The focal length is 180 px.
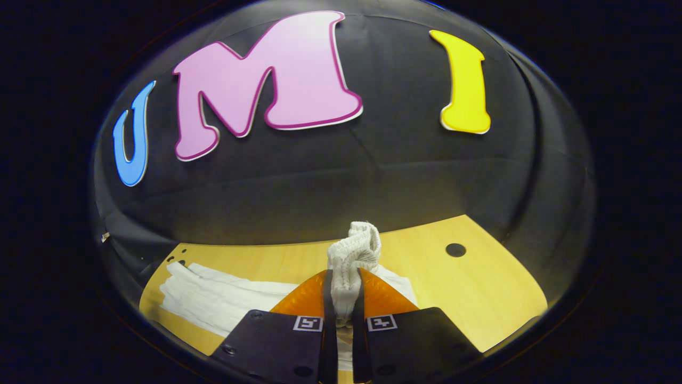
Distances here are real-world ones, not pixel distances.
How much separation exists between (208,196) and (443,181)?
2.186ft

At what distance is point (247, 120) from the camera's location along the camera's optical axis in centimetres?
27.3

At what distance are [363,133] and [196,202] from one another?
0.501 metres

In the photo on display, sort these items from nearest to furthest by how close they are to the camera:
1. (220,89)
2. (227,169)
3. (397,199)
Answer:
(220,89) → (227,169) → (397,199)

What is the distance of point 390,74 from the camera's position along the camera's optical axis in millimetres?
249

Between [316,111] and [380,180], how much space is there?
0.760ft

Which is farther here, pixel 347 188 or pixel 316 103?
pixel 347 188

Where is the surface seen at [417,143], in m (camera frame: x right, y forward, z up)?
(0.180, 0.356, 0.141)

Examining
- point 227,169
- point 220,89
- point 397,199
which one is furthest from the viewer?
point 397,199

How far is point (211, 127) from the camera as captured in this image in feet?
0.859

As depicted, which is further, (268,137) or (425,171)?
(425,171)

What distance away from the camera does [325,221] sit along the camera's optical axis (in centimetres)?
45.0

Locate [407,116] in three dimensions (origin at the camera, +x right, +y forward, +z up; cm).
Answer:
(14.2, 31.2, 19.7)

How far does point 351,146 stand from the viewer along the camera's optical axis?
0.344 metres

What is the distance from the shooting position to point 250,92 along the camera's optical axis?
9.34 inches

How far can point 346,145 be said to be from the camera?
1.122ft

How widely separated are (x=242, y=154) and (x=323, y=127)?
0.189 m

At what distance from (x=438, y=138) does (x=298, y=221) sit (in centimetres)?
43.7

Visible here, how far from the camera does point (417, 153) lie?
37.2cm

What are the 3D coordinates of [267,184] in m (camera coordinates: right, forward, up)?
(-0.174, 0.371, 0.030)

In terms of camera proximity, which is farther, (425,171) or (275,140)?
(425,171)

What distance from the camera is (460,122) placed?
1.051 ft

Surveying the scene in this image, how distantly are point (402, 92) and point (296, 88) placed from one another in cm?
21.2
